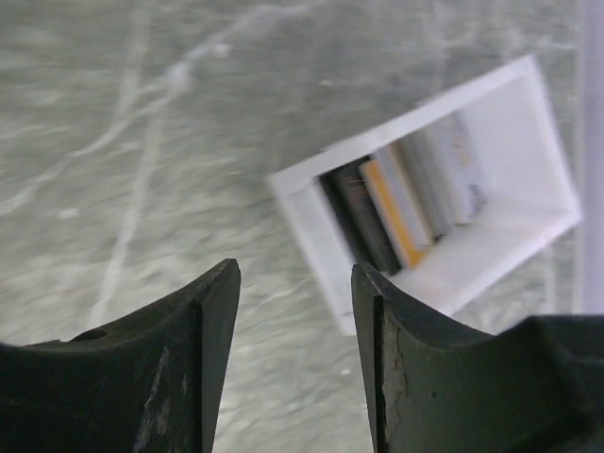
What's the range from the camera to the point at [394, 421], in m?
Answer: Around 0.078 meters
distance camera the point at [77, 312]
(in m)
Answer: Around 0.225 meters
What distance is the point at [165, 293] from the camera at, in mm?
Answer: Around 242 millimeters
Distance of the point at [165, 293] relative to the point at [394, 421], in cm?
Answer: Around 19.8 centimeters
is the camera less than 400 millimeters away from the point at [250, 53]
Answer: Yes
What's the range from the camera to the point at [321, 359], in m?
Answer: Around 0.283 meters
